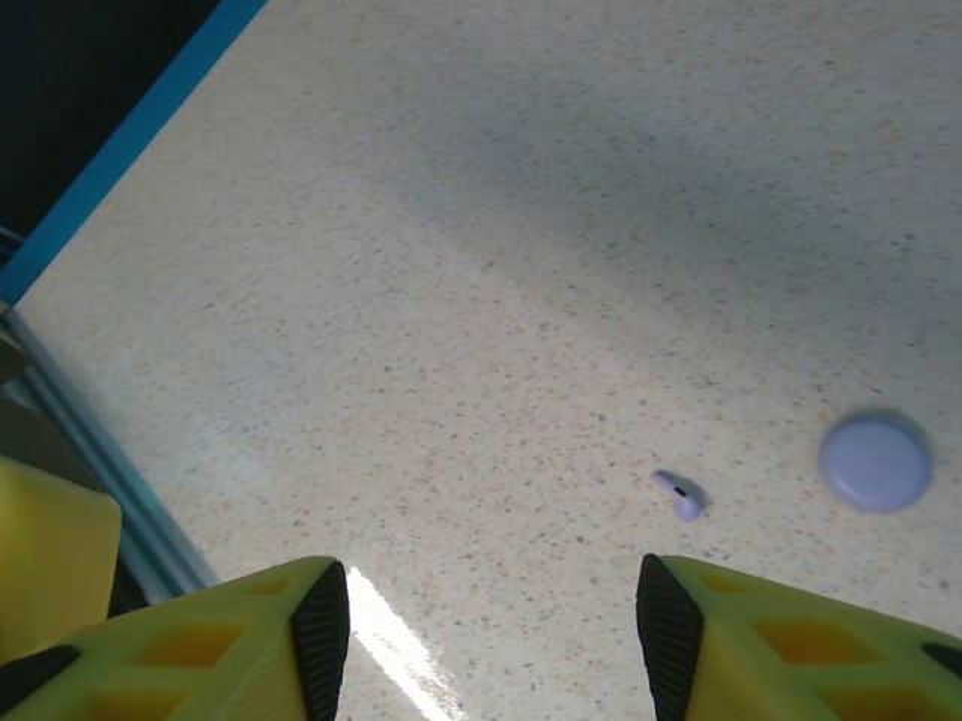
Operator: In a list sorted by decreasing x-coordinate, would an object exactly at the image centre come after or before the lavender earbud at (x=680, y=494)?
Robot: after
Operator: Placing a thin print of this photo face up on a lightbox and looking down, which side would the lavender earbud at (x=680, y=494) appear on: right or left?
Robot: right
